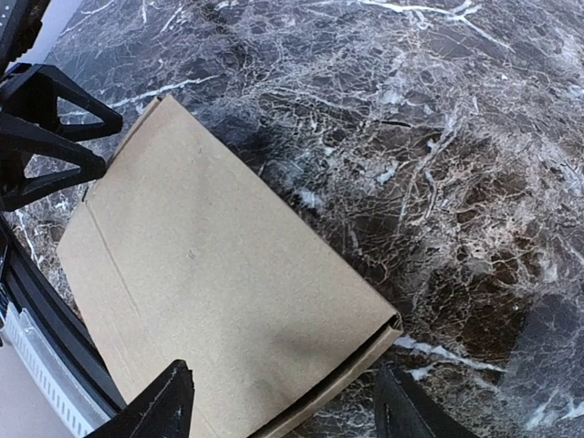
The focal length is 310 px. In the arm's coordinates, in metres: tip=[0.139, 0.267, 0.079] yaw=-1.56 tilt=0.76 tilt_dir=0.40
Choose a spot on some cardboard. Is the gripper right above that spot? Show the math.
Cardboard: pixel (189, 264)
Spot straight below the gripper: (300, 367)
Gap right in the image ≈ -0.052 m
Gap up in the image ≈ 0.042 m
Image right, in the arm's axes = (cos(yaw), sin(yaw)) = (cos(-1.56), sin(-1.56)) = (0.011, -1.000)
Image up, in the arm's axes = (-sin(yaw), cos(yaw)) = (1.000, 0.011)
Move = gap right × image right + gap up × image up = -0.052 × (0.011, -1.000) + 0.042 × (1.000, 0.011) = (0.041, 0.052) m
Target = tip + move = (0.139, 0.267) + (0.041, 0.052) = (0.180, 0.319) m
Distance to move = √(0.041² + 0.052²) = 0.066 m
Lined up (within 0.02 m)? 0.066 ≥ 0.02, so no
